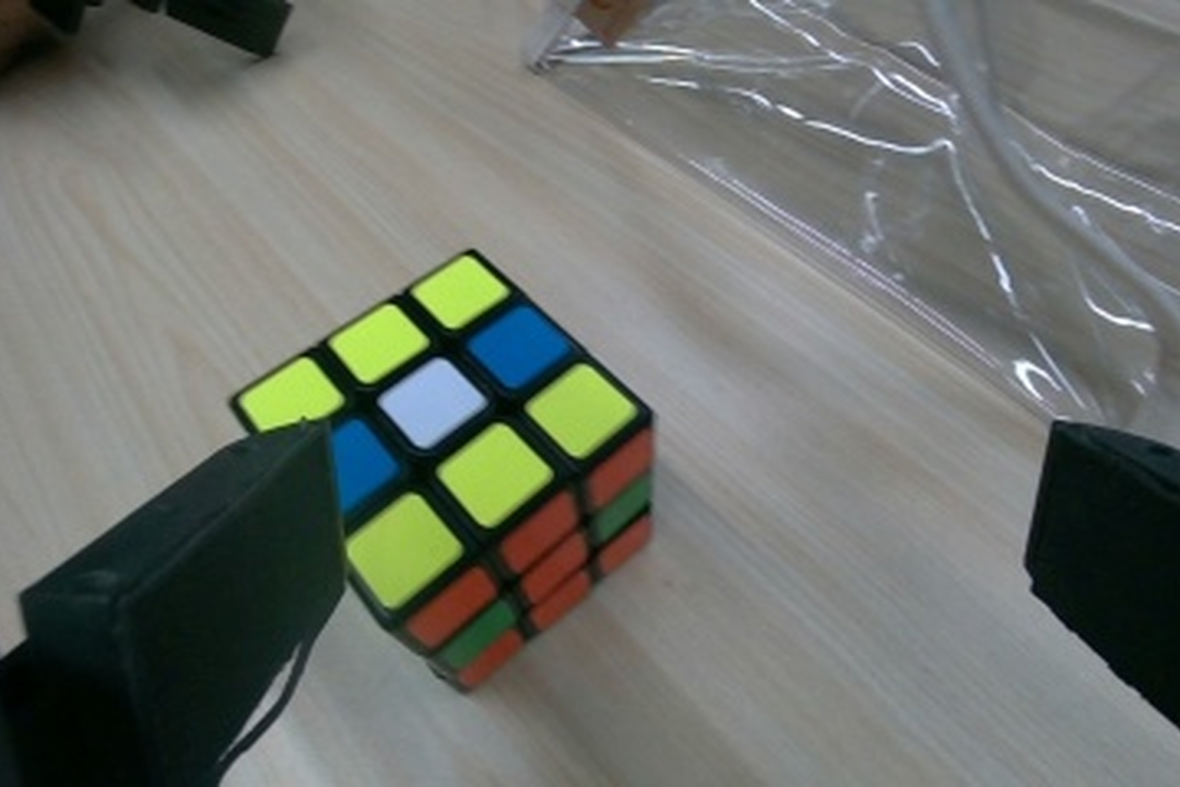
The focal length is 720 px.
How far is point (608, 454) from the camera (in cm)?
12.1
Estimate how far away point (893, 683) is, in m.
0.15
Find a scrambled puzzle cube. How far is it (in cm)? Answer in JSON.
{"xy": [490, 427], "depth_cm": 12.2}
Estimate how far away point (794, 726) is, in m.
0.15
